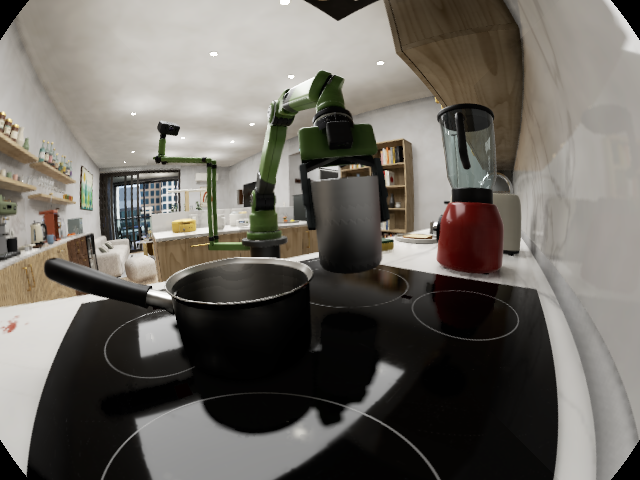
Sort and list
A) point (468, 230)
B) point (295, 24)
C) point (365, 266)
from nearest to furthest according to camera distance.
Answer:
point (365, 266)
point (468, 230)
point (295, 24)

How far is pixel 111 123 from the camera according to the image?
226.3 centimetres

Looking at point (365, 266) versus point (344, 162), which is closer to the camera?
point (365, 266)

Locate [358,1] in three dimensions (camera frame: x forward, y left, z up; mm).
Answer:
(362, -103, 641)

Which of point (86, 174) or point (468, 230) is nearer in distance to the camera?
point (468, 230)

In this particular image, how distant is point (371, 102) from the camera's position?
2.99 m

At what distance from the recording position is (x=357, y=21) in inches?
50.36

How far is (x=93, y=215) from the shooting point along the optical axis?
12.626ft

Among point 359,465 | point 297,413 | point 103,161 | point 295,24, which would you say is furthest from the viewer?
point 103,161

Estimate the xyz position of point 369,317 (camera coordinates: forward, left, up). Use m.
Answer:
(0.255, -0.059, -0.092)

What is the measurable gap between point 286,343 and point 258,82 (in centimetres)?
307.8

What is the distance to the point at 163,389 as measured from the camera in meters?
0.12

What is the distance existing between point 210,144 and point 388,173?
417.2 cm

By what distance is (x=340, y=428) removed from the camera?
10.4 centimetres

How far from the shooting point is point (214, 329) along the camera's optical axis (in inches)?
5.36

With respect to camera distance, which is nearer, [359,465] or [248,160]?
[359,465]

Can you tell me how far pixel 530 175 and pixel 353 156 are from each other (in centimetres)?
73.9

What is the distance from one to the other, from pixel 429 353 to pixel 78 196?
564.8 centimetres

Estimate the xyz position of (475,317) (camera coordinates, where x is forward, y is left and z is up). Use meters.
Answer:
(0.221, -0.189, -0.094)

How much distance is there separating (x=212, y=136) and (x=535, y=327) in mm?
5264

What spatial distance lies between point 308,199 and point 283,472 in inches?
11.28

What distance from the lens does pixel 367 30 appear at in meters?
1.39

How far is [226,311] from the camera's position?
135mm
